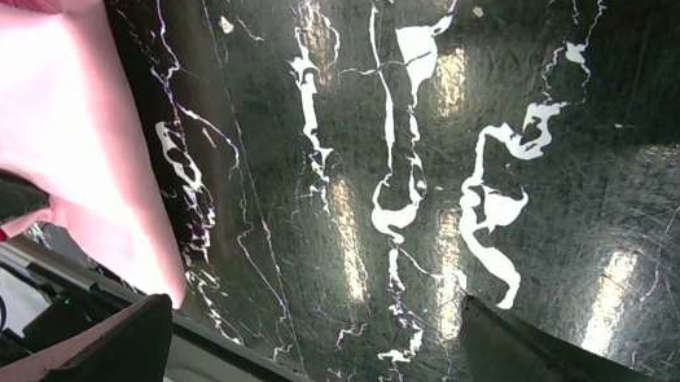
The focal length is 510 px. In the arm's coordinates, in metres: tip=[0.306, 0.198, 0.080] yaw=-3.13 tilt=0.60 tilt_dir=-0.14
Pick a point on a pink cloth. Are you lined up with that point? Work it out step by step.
Pink cloth: at (12, 80)
Going straight down, the gripper lands at: (420, 179)
Offset right in the image ≈ -0.189 m
Offset up in the image ≈ 0.007 m
Image right, in the arm's axes = (cos(yaw), sin(yaw)) = (cos(-3.13), sin(-3.13)) = (-1.000, -0.012)
Image up, in the arm's axes = (-sin(yaw), cos(yaw)) = (0.012, -1.000)
Move = offset right * image right + offset up * image up = -0.189 * (-1.000, -0.012) + 0.007 * (0.012, -1.000) = (0.189, -0.005) m
Target = tip + move = (0.306, 0.198) + (0.189, -0.005) = (0.495, 0.193) m
Distance to move = sqrt(0.189^2 + (-0.005)^2) = 0.189 m
Lined up (within 0.02 m)? 0.189 >= 0.02, so no
